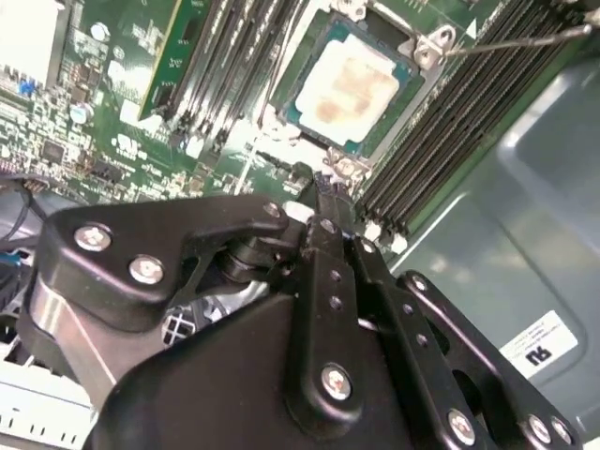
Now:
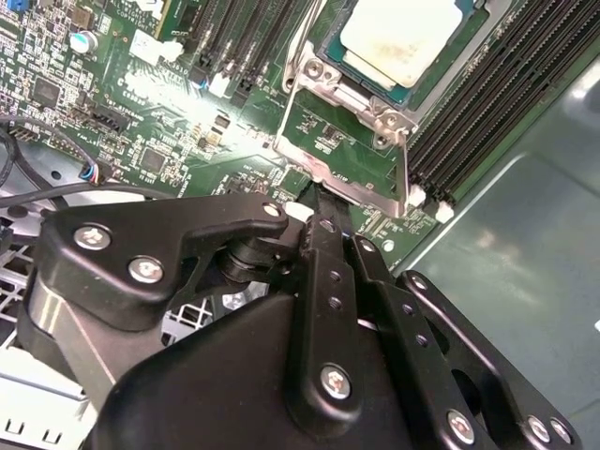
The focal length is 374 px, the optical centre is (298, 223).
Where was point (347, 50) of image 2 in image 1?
[302, 113]
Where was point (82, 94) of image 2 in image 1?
[82, 152]
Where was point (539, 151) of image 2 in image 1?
[478, 192]
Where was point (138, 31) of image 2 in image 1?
[126, 101]
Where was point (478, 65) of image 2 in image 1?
[420, 119]
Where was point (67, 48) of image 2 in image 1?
[69, 117]
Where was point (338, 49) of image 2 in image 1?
[295, 112]
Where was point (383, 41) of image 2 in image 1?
[333, 106]
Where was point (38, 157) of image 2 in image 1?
[49, 201]
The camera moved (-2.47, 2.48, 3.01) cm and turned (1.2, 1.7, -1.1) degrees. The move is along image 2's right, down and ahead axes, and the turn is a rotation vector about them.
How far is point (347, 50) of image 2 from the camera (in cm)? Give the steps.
Match in image 1: (302, 113)
Lens distortion: small
Without the rotation = (302, 113) rotated by (-1.2, -1.7, 1.1) degrees = (293, 121)
Disparity in y = 121 - 50 = 71 px
Pixels from centre = 121 - 223 = -102 px
Depth = (focal length * move down - pixels from centre * move ahead) / disparity = (374 * 2.48 - (-102) * 3.01) / 71 = (927.52 - (-307.02)) / 71 = 1234.54 / 71 = 17.4 cm
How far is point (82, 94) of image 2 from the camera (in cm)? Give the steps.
Match in image 1: (82, 152)
Lens distortion: small
Without the rotation = (82, 152) rotated by (-1.2, -1.7, 1.1) degrees = (69, 155)
Disparity in y = 155 - 94 = 61 px
Pixels from centre = 155 - 223 = -68 px
Depth = (focal length * move down - pixels from centre * move ahead) / disparity = (374 * 2.48 - (-68) * 3.01) / 61 = (927.52 - (-204.68)) / 61 = 1132.2 / 61 = 18.6 cm
